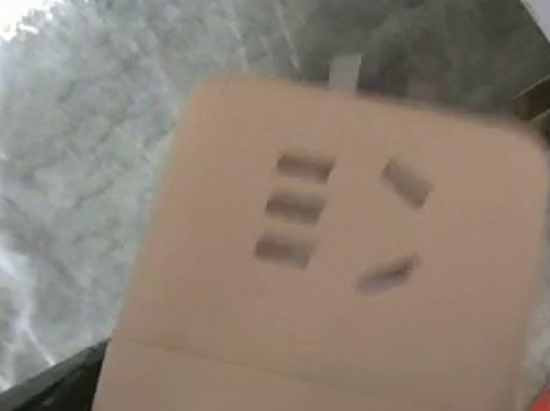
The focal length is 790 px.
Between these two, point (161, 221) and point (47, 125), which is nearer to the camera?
point (161, 221)

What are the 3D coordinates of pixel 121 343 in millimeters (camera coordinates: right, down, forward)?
(-21, 19, 111)

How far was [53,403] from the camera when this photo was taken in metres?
0.12

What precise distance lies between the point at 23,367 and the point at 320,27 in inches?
5.43

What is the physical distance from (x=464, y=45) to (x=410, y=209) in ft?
0.16

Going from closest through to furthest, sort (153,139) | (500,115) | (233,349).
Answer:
(233,349)
(500,115)
(153,139)

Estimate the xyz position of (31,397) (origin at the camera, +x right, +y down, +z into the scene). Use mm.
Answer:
(-34, 27, 114)

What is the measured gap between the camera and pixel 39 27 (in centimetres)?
16.7

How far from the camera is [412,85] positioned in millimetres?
154

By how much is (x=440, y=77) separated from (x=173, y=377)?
7.9 cm

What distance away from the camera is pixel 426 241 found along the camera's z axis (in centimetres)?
11.2

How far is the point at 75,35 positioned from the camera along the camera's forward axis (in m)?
0.17

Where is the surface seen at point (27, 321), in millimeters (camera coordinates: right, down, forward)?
(-66, 32, 219)

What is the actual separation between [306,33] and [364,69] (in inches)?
0.51

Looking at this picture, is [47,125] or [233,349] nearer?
[233,349]

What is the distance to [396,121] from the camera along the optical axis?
0.12 metres

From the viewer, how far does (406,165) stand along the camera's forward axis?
0.12m

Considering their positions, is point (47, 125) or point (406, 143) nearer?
point (406, 143)

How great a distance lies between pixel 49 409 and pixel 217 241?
1.32 inches

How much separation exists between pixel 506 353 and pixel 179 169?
55 millimetres

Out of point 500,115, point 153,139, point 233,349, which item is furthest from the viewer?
point 153,139

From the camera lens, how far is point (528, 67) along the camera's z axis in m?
0.14

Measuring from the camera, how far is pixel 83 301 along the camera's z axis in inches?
8.25
